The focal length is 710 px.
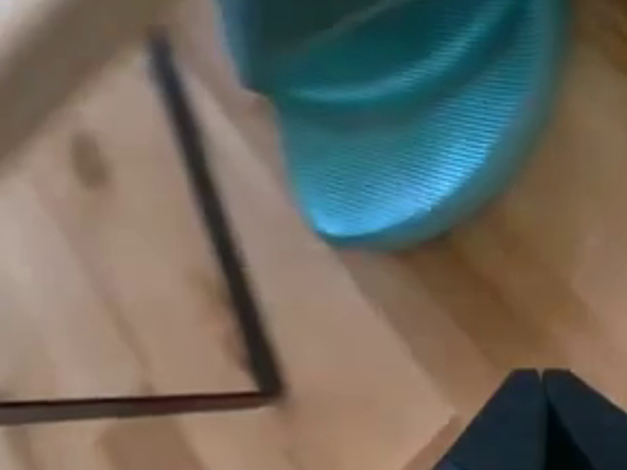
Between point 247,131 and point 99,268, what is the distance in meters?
0.09

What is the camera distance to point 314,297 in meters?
0.25

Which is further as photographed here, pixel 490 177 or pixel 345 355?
pixel 345 355

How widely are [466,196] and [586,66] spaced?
52 mm

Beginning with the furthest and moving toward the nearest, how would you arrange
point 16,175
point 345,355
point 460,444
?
1. point 16,175
2. point 345,355
3. point 460,444

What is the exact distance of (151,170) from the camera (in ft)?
1.02

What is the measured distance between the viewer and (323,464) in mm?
232

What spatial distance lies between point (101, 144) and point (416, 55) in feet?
0.60

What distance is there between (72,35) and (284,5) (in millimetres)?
117

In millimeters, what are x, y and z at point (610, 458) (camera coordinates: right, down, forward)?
(31, 23, 68)

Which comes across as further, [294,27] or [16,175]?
[16,175]

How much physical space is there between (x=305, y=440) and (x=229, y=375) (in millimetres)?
42

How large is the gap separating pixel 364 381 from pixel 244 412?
0.172 ft

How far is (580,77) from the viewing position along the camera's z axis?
0.20 metres

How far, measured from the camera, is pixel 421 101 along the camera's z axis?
7.96 inches

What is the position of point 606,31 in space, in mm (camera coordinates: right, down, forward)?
(84, -59, 194)

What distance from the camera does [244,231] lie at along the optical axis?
272mm

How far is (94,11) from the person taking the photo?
86 mm

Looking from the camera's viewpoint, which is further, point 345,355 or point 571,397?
point 345,355

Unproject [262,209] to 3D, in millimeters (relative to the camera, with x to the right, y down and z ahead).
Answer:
(-17, -9, 268)

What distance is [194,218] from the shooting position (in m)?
0.29

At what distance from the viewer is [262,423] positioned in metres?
0.25

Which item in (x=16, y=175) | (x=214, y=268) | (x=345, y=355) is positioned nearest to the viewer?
(x=345, y=355)
